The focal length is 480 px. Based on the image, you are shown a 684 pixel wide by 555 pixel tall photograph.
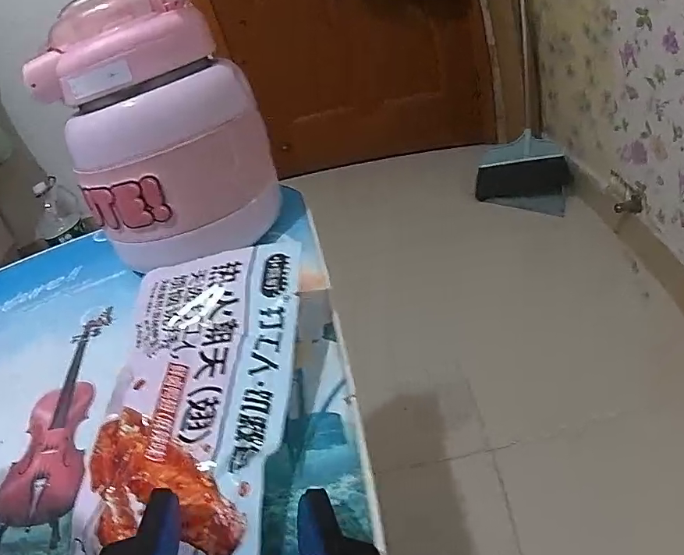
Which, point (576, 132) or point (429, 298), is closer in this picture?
point (429, 298)

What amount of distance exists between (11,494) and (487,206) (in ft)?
4.453

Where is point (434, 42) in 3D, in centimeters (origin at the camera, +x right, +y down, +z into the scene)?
(34.3, -79.5, 145.3)

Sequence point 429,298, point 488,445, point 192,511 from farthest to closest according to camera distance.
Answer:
point 429,298 > point 488,445 > point 192,511

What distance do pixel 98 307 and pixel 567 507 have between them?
2.335 ft

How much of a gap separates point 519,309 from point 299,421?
3.088 ft

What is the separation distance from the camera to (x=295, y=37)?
4.529 feet

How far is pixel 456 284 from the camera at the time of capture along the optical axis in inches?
42.54

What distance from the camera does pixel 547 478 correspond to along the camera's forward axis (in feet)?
2.206

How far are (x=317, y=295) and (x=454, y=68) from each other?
5.159 feet

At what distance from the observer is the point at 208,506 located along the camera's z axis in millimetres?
114

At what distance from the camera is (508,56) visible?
4.464ft

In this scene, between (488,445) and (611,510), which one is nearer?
(611,510)

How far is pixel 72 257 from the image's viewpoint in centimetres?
27.5

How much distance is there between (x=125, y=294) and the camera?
22.1cm

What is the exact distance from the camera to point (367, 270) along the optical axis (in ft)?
3.840

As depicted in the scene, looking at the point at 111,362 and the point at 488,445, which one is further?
the point at 488,445

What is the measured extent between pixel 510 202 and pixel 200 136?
1301 millimetres

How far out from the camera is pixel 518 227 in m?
1.233

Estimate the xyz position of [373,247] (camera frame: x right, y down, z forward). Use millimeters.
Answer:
(84, -79, 1250)

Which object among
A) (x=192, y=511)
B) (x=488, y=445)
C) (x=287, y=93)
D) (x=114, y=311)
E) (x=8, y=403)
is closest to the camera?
(x=192, y=511)

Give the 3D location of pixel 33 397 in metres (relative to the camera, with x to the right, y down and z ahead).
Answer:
(-0.129, 0.047, 0.166)

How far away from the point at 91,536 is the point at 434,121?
1.688 metres
